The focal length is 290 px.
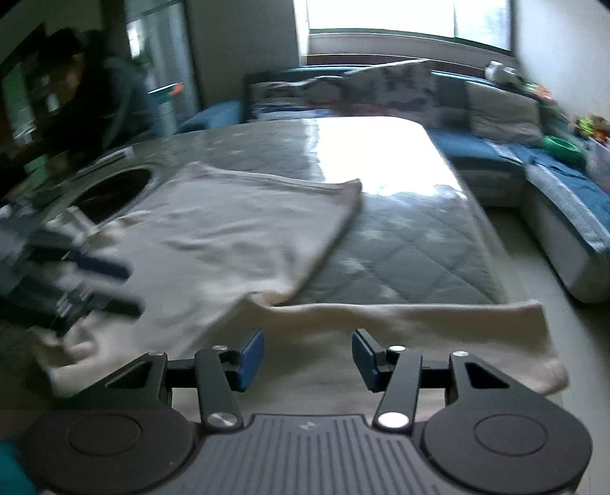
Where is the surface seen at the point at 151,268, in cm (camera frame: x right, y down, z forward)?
(-15.1, 1.9, 25.9)

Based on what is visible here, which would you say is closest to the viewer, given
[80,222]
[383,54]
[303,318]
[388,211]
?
[303,318]

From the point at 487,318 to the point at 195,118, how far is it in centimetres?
165.2

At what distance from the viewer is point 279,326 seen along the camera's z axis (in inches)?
7.14

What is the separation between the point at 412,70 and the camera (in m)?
1.536

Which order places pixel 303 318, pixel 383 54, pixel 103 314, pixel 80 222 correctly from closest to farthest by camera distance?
pixel 303 318
pixel 103 314
pixel 80 222
pixel 383 54

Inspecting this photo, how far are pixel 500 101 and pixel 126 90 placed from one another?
2144 mm

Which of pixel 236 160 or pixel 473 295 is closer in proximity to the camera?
pixel 473 295

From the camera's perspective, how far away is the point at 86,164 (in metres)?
0.706

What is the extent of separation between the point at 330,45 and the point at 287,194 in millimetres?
2506

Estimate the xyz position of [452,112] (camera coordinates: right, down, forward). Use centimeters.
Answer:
(101.7, -96.0, 168.7)

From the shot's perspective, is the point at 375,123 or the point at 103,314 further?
the point at 375,123

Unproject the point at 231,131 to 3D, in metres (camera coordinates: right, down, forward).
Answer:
(-0.169, -0.269, 0.624)

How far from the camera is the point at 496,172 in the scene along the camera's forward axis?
1.275 m

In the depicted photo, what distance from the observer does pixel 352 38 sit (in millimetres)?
2070

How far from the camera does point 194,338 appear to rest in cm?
18.7

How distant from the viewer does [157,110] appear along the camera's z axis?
0.959m

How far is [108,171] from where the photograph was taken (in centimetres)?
57.2

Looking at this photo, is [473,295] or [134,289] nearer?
[473,295]

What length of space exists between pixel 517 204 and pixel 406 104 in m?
0.926

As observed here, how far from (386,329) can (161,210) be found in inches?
12.32

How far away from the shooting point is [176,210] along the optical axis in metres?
0.347

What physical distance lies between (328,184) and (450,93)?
189.1 cm
